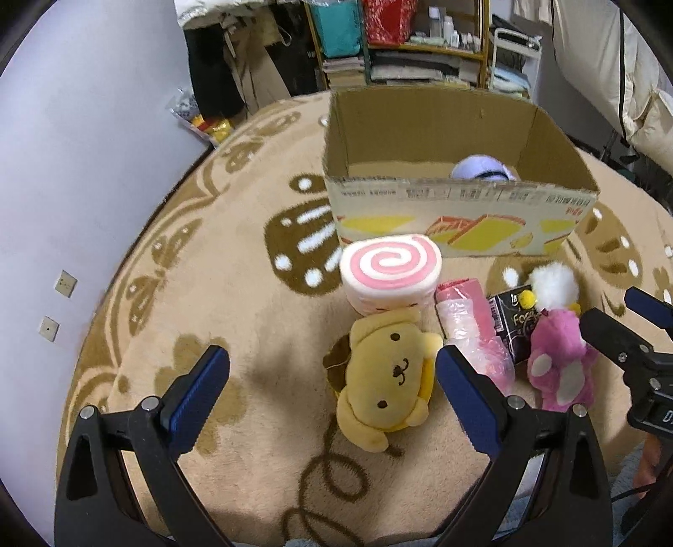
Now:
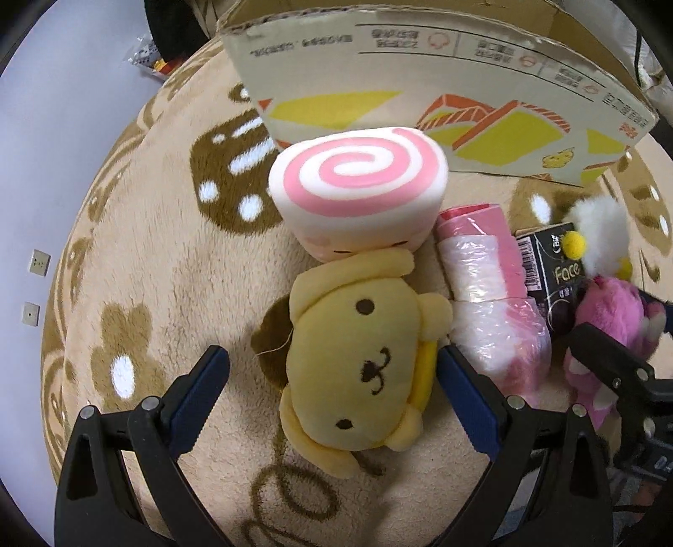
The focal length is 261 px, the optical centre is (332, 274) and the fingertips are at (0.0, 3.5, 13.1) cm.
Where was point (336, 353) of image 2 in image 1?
[378, 361]
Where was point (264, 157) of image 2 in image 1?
[322, 242]
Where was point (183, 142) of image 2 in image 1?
[255, 217]
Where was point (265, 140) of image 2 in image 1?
[322, 229]
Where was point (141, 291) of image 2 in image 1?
[220, 327]
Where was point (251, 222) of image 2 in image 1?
[314, 287]
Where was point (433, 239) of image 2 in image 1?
[433, 302]
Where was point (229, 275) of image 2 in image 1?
[298, 321]
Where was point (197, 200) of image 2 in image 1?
[273, 267]
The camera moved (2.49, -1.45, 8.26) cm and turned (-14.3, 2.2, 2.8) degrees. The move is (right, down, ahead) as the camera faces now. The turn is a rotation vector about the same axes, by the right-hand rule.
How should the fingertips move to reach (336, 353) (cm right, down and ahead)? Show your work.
Same point in image 1: (378, 361)
Lens distortion: small
With the camera's turn undone = (378, 361) rotated by (14.3, -2.2, -2.8) degrees = (368, 291)
Disparity in y = 291 − 353 = -62 px
Pixels from centre = 291 − 274 = 17 px
Depth = (focal length × move down − pixels from centre × move ahead) ÷ disparity = (261 × (-1.45) − 17 × 8.26) ÷ (-62) = (-378.45 − 140.42) ÷ (-62) = -518.87 ÷ (-62) = 8.4 cm
Right of the camera = (x − centre x) × depth ÷ focal length = (336 − 332) × 8.4 ÷ 261 = 0.1 cm
Down from the camera = (y − centre y) × depth ÷ focal length = (353 − 274) × 8.4 ÷ 261 = 2.5 cm
Offset = (right, down, depth) − fingertips = (0.1, 2.5, 8.4) − (0.0, 3.5, 13.1) = (0.1, -1.0, -4.7) cm
Between the fingers? no
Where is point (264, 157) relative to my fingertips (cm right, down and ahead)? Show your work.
Same point in image 1: (322, 242)
Lens distortion: too large to triangulate
Estimated depth ≈ 16.4 cm
Right of the camera ≈ -4.8 cm
Down from the camera ≈ -8.1 cm
Offset = (right, down, depth) − fingertips = (-4.8, -8.1, 16.4) − (0.0, 3.5, 13.1) = (-4.8, -11.6, 3.3) cm
Between the fingers? no
